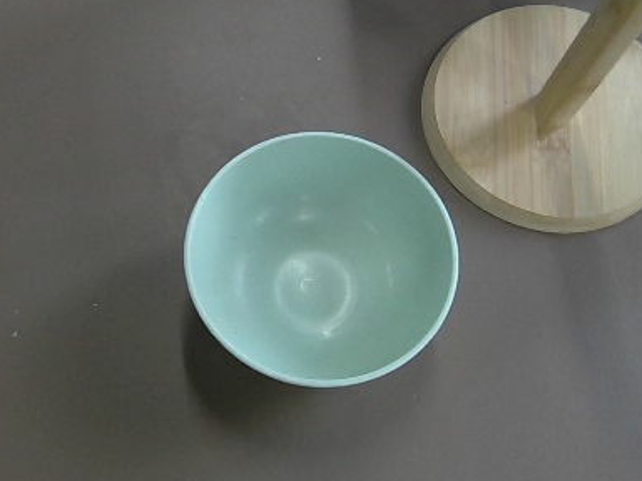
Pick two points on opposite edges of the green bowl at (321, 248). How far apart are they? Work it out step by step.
True size ≈ 13.3 cm
Opposite edges: (184, 259), (457, 259)
Size in pixels = 457 - 184 = 273 px
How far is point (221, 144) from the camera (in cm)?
46.3
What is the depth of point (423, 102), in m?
0.467
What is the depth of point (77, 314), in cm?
42.9
